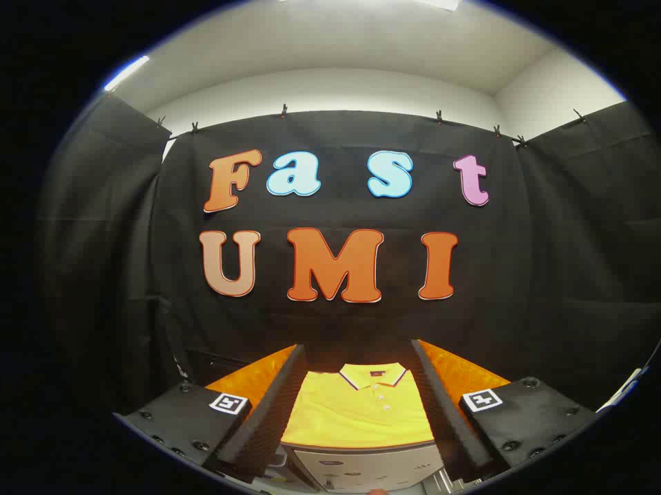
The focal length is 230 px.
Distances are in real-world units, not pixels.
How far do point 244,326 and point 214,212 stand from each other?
0.604 metres

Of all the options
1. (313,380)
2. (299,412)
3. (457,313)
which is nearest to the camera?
(299,412)

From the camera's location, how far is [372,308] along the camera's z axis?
0.830m

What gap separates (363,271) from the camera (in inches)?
33.10

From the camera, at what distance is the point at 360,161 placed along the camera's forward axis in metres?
0.907

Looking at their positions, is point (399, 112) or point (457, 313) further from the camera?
point (399, 112)

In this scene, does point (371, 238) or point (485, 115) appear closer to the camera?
point (371, 238)

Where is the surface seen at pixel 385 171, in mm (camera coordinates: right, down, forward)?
(224, -375, 891)

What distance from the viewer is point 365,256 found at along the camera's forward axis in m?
0.844

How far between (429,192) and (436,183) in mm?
70

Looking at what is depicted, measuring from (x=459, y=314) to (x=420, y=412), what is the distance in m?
0.625

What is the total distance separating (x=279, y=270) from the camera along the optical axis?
877mm

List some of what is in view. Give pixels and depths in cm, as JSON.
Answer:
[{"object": "folded yellow polo shirt", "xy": [358, 411], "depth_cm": 32.3}]

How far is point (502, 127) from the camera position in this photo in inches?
36.93

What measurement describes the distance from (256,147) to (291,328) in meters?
0.965

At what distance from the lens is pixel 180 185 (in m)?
0.975

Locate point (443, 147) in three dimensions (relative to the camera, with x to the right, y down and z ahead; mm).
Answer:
(528, -571, 895)

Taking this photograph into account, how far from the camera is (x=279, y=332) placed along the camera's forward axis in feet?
2.830
